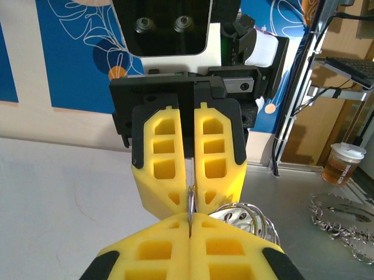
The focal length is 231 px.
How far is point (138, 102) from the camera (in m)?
0.145
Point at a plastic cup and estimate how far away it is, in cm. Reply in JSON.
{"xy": [343, 163], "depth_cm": 74.1}
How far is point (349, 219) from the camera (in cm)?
58.9
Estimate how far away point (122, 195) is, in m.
0.617
